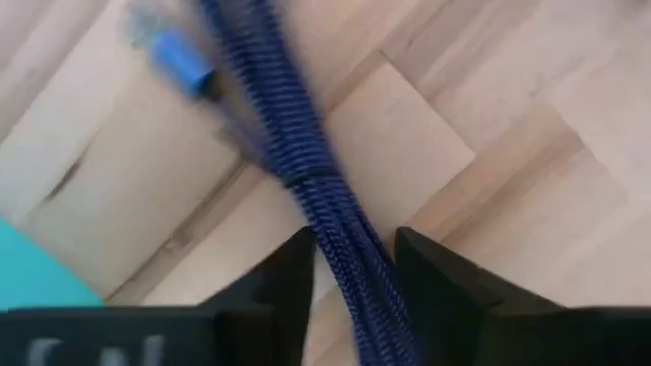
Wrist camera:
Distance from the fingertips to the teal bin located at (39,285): 105 mm.
